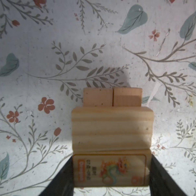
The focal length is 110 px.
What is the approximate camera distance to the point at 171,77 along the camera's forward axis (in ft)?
0.373

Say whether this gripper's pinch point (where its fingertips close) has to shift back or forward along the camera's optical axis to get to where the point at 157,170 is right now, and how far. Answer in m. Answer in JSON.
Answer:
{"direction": "back", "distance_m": 0.023}

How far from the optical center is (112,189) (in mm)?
137

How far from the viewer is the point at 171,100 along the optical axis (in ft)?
0.385

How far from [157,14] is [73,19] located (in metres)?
0.085

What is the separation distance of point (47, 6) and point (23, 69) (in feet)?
0.197

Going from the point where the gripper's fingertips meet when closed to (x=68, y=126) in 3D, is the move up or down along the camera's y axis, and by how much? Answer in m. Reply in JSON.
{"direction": "up", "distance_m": 0.022}

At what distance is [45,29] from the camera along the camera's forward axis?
11.4 centimetres

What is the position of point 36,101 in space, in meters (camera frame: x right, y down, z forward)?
(-0.063, 0.004, 0.124)

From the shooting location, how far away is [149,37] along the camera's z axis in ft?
0.358

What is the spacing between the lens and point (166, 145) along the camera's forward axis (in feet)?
0.412

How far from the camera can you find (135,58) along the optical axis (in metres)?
0.113

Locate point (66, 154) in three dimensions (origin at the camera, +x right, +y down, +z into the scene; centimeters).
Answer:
(-3.5, 6.1, 13.2)

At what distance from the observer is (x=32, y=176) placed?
0.137m

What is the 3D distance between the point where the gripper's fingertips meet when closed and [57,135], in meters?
0.066

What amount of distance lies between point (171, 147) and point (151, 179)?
0.217ft

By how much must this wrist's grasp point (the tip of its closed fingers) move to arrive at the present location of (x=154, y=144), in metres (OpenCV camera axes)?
(0.057, 0.001, 0.032)

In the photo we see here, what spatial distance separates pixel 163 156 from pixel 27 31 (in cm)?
19.5

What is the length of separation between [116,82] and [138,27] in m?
0.057

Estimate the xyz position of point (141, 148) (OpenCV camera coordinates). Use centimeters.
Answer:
(3.4, 3.6, 8.1)

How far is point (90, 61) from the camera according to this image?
0.380ft
